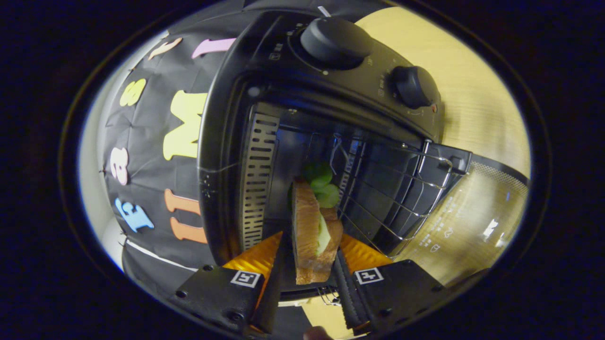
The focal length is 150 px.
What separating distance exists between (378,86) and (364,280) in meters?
0.132

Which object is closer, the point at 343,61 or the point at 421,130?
the point at 343,61

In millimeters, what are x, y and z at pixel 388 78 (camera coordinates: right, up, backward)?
(57, 75, -74)

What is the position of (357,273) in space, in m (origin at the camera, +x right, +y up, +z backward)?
(0.028, -0.064, -0.062)

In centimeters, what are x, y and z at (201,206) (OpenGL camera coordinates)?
(-6.4, -2.4, -7.4)

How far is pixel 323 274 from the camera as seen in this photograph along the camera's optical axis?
0.307 ft

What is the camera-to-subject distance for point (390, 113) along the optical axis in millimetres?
87

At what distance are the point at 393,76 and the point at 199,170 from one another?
14.3cm

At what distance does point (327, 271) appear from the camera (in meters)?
0.093

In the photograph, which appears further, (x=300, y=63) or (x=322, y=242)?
(x=322, y=242)

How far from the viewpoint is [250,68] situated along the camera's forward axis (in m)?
0.053

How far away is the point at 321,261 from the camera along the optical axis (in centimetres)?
9.3

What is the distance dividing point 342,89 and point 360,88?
1.3 cm

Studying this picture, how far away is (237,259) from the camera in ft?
0.264

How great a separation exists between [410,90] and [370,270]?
0.133m

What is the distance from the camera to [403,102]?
8.4 centimetres

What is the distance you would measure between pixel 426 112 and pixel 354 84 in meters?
0.085

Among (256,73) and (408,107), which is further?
(408,107)

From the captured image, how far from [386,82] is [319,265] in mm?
158

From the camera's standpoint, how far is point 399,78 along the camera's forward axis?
0.228 feet

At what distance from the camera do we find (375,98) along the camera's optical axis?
79 mm
